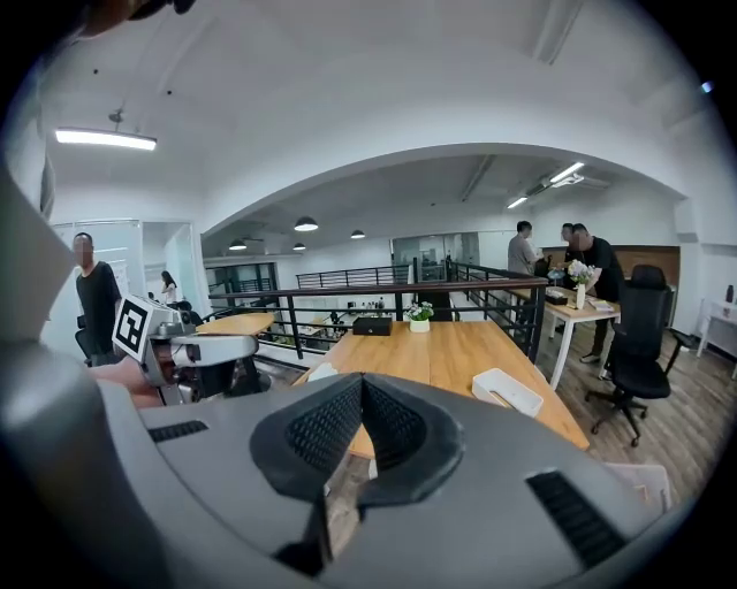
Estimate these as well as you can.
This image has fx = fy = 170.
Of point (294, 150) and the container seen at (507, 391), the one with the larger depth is point (294, 150).
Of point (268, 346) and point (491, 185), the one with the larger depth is point (491, 185).
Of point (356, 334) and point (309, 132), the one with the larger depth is point (309, 132).
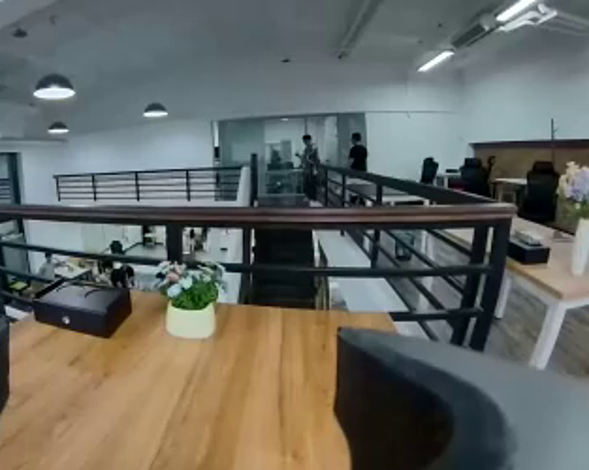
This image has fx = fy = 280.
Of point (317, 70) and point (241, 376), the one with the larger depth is point (317, 70).
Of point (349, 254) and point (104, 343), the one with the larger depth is point (349, 254).
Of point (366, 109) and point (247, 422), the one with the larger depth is point (366, 109).
